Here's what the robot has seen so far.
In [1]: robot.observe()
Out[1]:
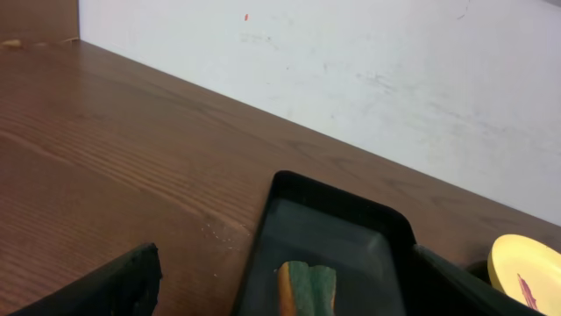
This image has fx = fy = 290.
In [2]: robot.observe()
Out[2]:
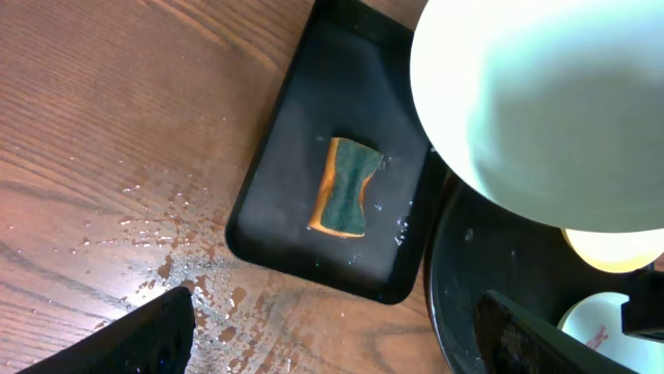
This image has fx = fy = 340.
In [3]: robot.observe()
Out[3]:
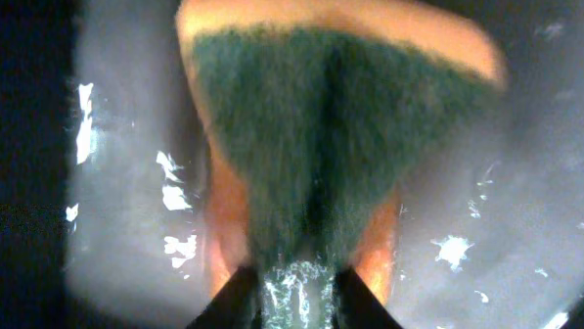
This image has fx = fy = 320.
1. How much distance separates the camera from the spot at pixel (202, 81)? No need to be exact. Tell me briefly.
Maybe 3 inches.
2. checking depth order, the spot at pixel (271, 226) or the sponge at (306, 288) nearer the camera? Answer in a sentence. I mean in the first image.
The sponge at (306, 288) sits closer.
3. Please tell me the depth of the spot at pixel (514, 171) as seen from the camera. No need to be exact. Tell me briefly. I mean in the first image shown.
Maybe 22 inches.
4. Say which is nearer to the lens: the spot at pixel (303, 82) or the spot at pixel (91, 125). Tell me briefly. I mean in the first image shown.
The spot at pixel (91, 125), by the look of it.
